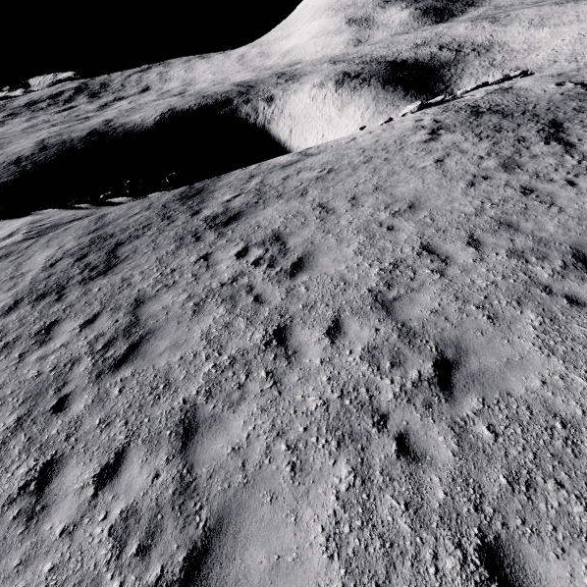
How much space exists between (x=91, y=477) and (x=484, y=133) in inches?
662

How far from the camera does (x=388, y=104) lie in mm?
69635

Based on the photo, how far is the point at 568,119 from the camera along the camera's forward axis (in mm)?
12751

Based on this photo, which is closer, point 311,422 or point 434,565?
point 434,565

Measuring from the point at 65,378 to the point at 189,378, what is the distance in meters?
2.67

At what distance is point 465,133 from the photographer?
44.9 ft

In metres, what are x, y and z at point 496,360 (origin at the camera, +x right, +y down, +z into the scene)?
(3.08, 1.02, 4.86)

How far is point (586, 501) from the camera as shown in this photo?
134 inches

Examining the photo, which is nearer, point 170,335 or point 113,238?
point 170,335

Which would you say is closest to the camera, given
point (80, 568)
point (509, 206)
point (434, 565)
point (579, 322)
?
point (434, 565)

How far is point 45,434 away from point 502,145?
51.3 feet

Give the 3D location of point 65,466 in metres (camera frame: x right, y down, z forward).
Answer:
(-3.39, 2.57, 4.63)

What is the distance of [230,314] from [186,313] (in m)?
1.07

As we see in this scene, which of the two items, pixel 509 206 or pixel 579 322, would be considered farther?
pixel 509 206

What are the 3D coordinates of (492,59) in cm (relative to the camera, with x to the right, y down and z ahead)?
(4966, -5860, 7877)

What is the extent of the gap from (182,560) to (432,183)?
11.0m

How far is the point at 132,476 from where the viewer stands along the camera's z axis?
14.3 ft

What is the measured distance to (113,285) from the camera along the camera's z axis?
857 centimetres

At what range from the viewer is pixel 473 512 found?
3.47 m

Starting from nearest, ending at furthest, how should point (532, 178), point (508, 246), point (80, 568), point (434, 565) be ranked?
point (434, 565) < point (80, 568) < point (508, 246) < point (532, 178)

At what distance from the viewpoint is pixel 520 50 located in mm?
77700

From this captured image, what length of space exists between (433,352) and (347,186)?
7.71 metres

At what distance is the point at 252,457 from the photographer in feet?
14.1
